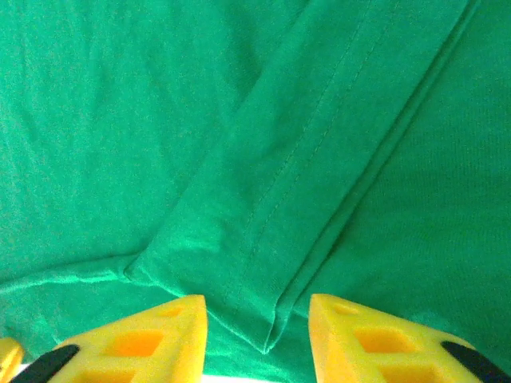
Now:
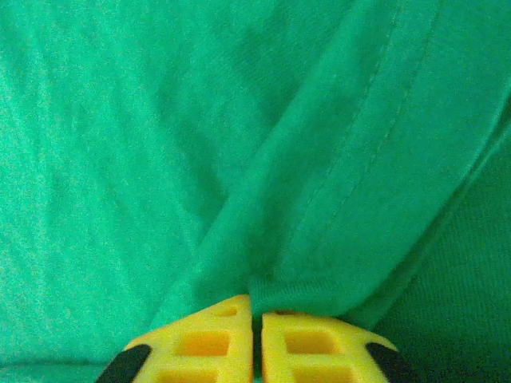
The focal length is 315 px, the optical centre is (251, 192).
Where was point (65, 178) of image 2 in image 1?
[112, 71]
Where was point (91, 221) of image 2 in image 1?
[133, 111]
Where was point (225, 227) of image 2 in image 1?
[258, 99]
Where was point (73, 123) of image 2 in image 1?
[126, 15]
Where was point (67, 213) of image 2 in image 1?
[110, 106]
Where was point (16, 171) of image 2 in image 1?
[64, 69]
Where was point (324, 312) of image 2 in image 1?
moved
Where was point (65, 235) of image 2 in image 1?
[106, 128]
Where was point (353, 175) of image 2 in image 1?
[368, 45]
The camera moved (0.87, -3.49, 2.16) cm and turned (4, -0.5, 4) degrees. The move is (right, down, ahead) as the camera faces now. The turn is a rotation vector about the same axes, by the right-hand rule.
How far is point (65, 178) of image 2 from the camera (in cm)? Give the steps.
In image 1: (112, 71)
Lens distortion: small
Corrected for the turn = (112, 71) rotated by (-4, 0.5, -4) degrees = (111, 106)
Disparity in y = 106 - 178 = -72 px
Pixels from centre = 106 - 192 = -86 px
Depth = (focal length × move down - pixels from centre × move ahead) / disparity = (315 × (-3.49) - (-86) × 2.16) / (-72) = (-1099.35 - (-185.76)) / (-72) = -913.59 / (-72) = 12.7 cm
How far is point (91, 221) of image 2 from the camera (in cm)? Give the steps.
In image 1: (133, 111)
Lens distortion: small
Corrected for the turn = (133, 111) rotated by (-4, 0.5, -4) degrees = (133, 142)
Disparity in y = 142 - 221 = -79 px
Pixels from centre = 142 - 192 = -50 px
Depth = (focal length × move down - pixels from centre × move ahead) / disparity = (315 × (-3.49) - (-50) × 2.16) / (-79) = (-1099.35 - (-108)) / (-79) = -991.35 / (-79) = 12.5 cm
